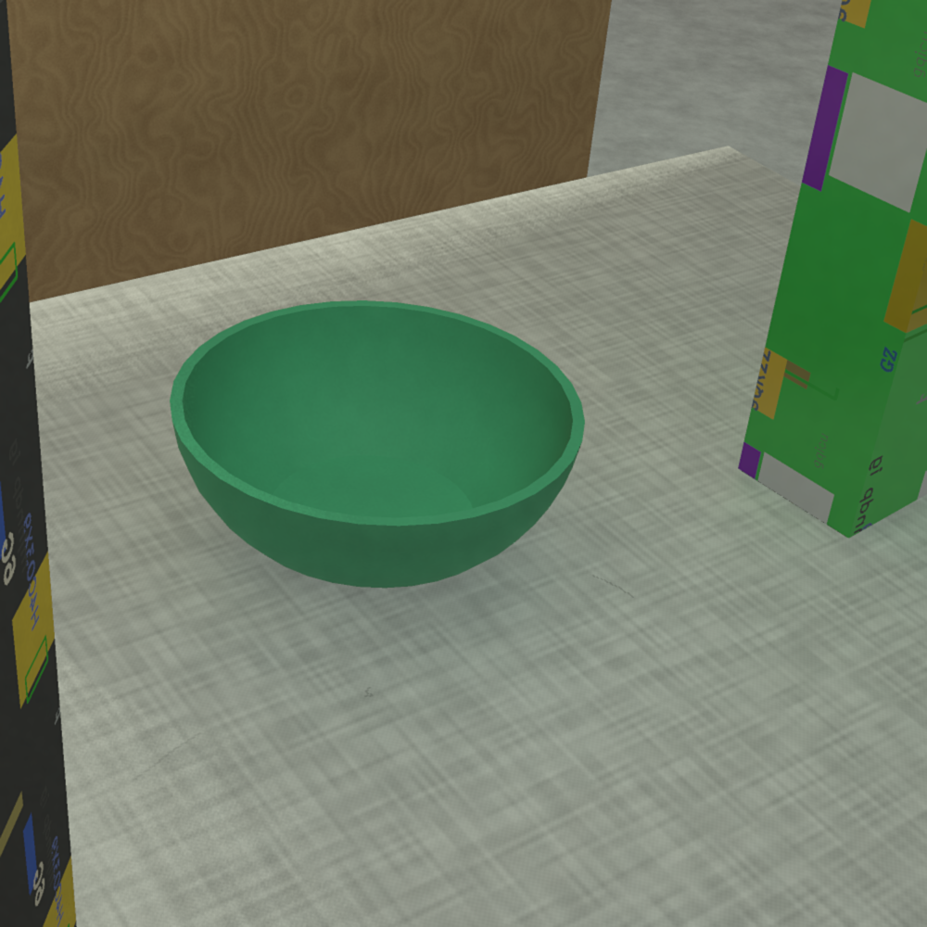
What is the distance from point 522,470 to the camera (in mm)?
418

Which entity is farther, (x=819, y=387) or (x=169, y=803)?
(x=819, y=387)

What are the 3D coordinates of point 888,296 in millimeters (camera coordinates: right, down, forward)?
(105, -41, 395)

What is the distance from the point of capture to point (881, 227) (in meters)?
0.39

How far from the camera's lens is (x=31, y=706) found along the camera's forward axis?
23.9 cm

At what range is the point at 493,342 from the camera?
0.43 meters

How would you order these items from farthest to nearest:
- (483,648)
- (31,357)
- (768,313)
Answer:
(768,313)
(483,648)
(31,357)

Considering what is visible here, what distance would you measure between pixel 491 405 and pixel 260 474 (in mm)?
65

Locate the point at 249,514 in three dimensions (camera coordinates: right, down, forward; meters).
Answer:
(-0.048, 0.012, 0.364)

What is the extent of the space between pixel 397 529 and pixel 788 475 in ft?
0.44

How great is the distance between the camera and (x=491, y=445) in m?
0.43

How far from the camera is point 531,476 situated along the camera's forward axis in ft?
1.35

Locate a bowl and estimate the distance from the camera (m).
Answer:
(375, 438), 0.439 m

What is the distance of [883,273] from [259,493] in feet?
0.53

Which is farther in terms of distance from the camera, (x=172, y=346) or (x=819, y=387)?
(x=172, y=346)

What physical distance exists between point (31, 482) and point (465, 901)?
5.53 inches

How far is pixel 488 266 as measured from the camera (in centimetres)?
54.4

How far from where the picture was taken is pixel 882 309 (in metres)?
0.40
